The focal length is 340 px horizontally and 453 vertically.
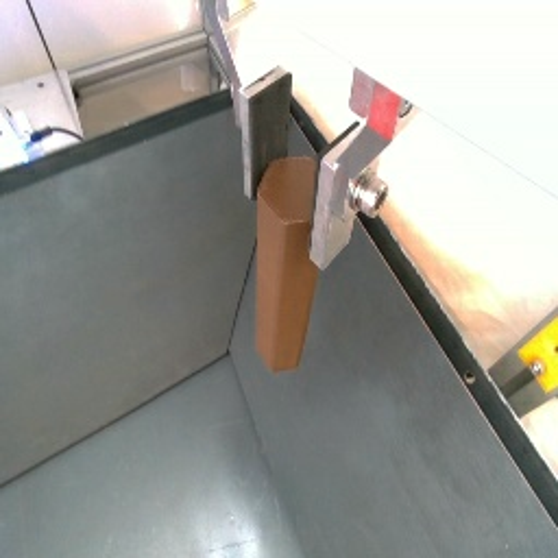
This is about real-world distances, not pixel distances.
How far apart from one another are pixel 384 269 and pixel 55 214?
32.4 centimetres

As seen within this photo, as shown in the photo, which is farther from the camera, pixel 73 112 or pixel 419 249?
pixel 73 112

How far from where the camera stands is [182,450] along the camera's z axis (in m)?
0.386

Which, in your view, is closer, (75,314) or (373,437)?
(373,437)

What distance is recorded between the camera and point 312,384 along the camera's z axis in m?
0.351

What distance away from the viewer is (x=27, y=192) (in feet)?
1.072

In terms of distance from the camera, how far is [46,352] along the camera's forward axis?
0.354 meters

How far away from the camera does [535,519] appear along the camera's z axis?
0.238 metres

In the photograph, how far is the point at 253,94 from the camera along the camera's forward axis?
13.1cm

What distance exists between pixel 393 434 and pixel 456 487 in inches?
2.15

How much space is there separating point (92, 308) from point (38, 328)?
0.053 metres

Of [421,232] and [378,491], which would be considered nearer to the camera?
[378,491]

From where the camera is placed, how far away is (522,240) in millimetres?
279

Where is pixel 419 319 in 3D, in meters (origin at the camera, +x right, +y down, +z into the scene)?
(0.128, 0.025, 0.297)

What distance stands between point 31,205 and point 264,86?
0.303 m

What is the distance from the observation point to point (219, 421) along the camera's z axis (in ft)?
1.314

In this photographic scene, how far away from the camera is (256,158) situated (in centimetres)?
14.5

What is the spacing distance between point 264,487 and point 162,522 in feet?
0.363

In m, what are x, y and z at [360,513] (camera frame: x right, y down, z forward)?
(0.081, 0.159, 0.309)

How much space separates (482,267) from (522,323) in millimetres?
48

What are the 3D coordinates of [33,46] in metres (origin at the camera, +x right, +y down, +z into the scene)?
(-0.502, -0.370, 0.712)

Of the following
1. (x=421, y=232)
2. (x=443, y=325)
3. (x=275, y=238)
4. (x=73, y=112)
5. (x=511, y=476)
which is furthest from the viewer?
(x=73, y=112)

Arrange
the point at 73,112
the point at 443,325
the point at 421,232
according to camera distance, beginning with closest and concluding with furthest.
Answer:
the point at 443,325, the point at 421,232, the point at 73,112
